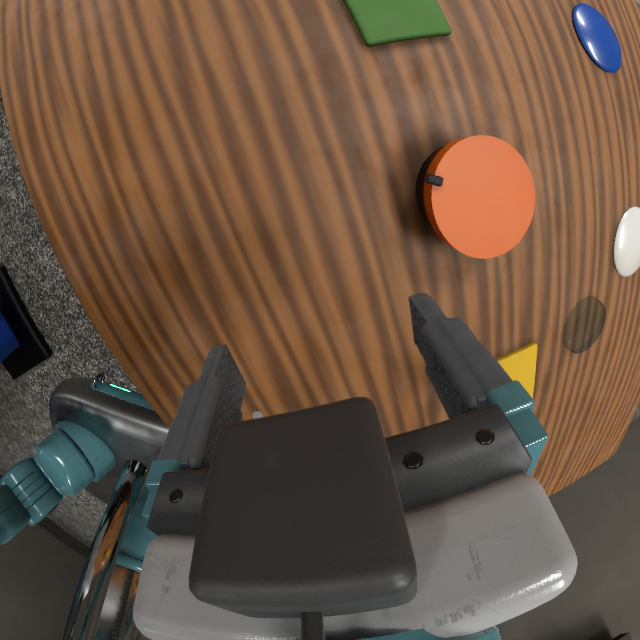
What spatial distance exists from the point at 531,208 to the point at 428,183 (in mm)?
109

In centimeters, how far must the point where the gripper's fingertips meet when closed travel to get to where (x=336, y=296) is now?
15.6

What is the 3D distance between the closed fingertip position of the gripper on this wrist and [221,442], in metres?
0.108

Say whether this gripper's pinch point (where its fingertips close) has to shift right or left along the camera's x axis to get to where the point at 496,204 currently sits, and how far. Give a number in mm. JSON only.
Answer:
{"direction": "right", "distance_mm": 150}

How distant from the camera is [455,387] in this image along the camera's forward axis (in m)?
0.094

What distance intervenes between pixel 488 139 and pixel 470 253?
0.331 feet

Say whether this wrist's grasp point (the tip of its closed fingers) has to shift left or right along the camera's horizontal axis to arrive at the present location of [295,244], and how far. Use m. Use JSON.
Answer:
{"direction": "left", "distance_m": 0.024}

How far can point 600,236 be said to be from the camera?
0.282m

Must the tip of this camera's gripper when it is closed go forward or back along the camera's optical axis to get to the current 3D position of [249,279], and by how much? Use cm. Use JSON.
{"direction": "forward", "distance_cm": 13.8}

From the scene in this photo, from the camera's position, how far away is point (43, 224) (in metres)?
0.247

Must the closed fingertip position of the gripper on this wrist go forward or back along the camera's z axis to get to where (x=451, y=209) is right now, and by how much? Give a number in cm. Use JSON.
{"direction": "forward", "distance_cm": 6.6}

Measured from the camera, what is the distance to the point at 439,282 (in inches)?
12.05

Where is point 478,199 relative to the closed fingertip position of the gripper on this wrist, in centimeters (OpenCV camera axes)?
(13.0, -11.2, 6.2)

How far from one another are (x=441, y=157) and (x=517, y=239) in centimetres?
10.5

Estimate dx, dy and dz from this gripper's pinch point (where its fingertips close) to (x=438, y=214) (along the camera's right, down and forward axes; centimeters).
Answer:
(9.4, -9.6, 6.8)

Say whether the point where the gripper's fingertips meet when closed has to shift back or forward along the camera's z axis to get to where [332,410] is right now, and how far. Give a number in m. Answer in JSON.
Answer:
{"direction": "back", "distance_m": 0.105}

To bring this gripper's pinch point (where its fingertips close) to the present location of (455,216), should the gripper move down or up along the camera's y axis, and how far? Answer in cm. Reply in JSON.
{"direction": "up", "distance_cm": 9.6}

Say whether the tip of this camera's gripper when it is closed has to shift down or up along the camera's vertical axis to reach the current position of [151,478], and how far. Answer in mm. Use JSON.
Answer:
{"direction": "down", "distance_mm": 41}

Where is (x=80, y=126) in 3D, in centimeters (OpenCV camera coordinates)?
(-24.8, -20.0, 20.6)

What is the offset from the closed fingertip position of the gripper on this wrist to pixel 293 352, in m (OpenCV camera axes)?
(-0.030, 0.024, 0.178)
